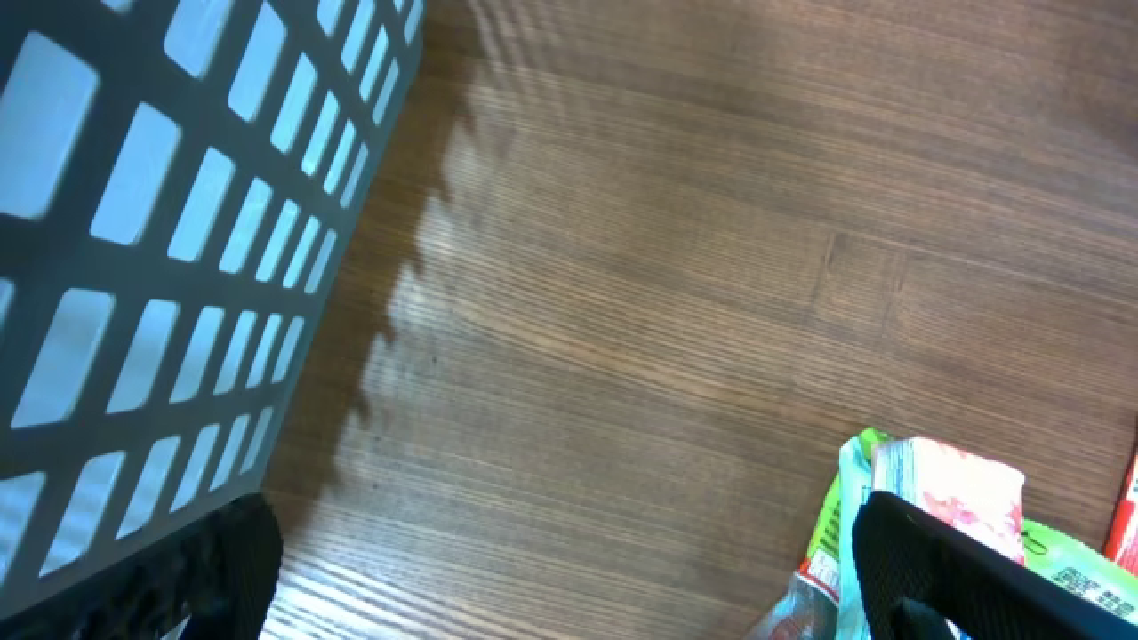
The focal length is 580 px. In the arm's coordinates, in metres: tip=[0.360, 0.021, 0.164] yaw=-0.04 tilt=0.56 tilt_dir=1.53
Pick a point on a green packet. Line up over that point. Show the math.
Green packet: pixel (1064, 560)
Going straight down, the gripper lands at: (567, 432)
Offset right in the picture ≈ 0.218 m
Offset up in the picture ≈ -0.053 m
Picture right, in the arm's axes = (cos(yaw), sin(yaw)) = (cos(-0.04), sin(-0.04)) = (0.999, -0.040)
Picture up, in the arm's axes = (-sin(yaw), cos(yaw)) = (0.040, 0.999)
Move = offset right × picture right + offset up × picture up = 0.218 × (0.999, -0.040) + (-0.053) × (0.040, 0.999) = (0.216, -0.062) m
New position = tip + move = (0.360, 0.021) + (0.216, -0.062) = (0.576, -0.041) m
Length of the move = √(0.216² + (-0.062)²) = 0.225 m
Lined up before the move (within 0.02 m)? 0.225 ≥ 0.02, so no
